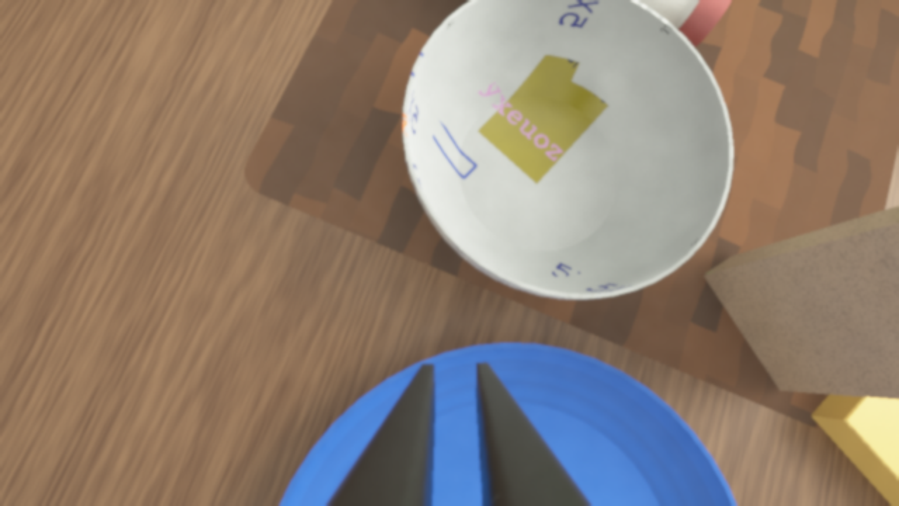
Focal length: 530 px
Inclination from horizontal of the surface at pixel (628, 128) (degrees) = 45 deg
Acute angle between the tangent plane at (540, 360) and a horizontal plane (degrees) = 40 deg
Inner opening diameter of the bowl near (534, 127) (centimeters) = 13.8 centimetres
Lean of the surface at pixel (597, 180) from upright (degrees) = 90 deg
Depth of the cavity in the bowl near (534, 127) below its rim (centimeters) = 5.1 centimetres
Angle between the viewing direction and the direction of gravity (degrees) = 13 deg
